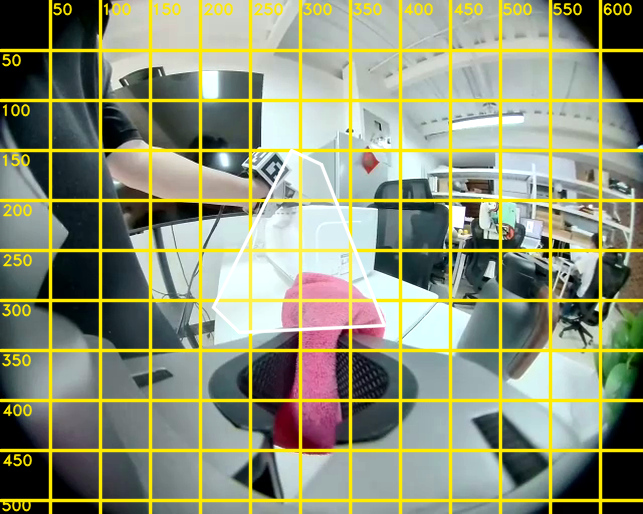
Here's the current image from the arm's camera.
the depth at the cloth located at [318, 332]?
0.092 meters.
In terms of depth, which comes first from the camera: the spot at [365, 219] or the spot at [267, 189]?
The spot at [267, 189].
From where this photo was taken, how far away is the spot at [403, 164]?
1.736 meters.
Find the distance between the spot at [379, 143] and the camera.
1.425 meters.
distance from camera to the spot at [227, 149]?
0.496 meters.
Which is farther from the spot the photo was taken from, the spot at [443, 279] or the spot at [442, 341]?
The spot at [443, 279].
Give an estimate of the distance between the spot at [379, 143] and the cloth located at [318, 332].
1.998 meters.
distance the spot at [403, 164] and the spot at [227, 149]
2.134 meters.
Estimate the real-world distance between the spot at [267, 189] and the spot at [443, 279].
2.647 meters.
